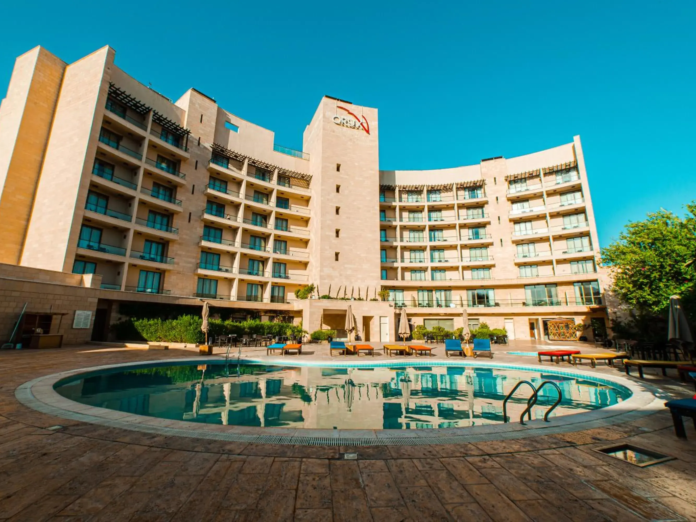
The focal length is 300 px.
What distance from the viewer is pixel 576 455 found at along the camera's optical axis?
4106 mm

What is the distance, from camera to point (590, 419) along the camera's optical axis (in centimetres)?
567

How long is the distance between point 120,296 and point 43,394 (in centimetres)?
1760

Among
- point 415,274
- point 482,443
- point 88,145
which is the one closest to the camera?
point 482,443

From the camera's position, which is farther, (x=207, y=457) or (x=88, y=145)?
(x=88, y=145)

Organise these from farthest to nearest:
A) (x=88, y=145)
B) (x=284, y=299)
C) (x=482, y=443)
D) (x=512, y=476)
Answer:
(x=284, y=299) → (x=88, y=145) → (x=482, y=443) → (x=512, y=476)

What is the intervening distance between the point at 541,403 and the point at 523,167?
116ft

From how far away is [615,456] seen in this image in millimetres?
4134

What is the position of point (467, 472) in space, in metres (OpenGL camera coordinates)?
(1.35, -2.41, -3.52)

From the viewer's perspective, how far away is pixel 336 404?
323 inches

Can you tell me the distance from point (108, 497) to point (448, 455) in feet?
12.3

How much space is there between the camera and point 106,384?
29.9 feet

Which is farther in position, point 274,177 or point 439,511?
point 274,177

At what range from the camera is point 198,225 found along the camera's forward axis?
28385mm

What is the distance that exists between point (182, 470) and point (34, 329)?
18.8 metres

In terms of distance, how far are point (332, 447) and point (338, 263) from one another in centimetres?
2642

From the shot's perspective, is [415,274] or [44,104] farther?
[415,274]

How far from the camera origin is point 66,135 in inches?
874

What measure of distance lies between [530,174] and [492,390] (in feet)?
112

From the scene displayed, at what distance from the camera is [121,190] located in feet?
75.6

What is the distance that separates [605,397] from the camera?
8.95m

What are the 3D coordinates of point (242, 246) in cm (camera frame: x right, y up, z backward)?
(-1076, 144, -3033)

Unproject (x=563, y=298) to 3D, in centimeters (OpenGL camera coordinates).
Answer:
(2211, -391, -3222)
